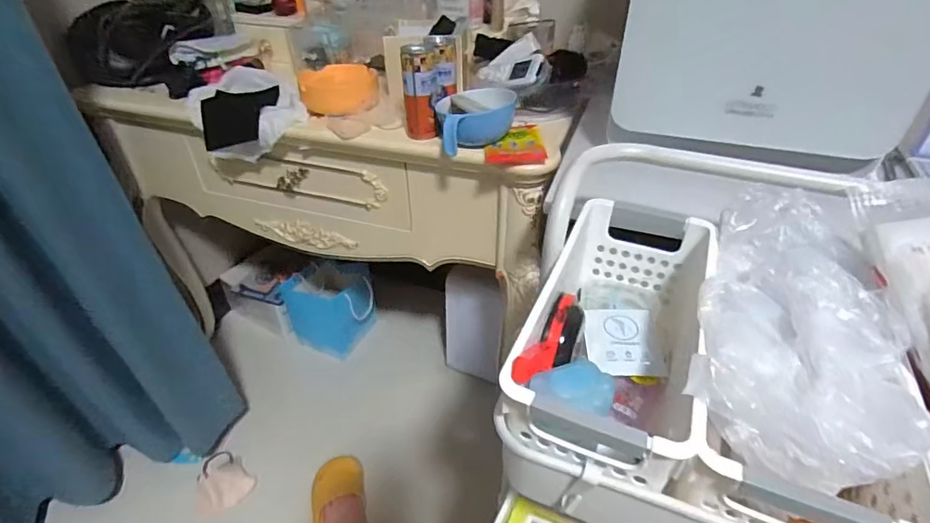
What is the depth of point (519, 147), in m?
0.76
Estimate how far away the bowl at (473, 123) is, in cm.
74.1
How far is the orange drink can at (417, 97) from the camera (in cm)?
75.9
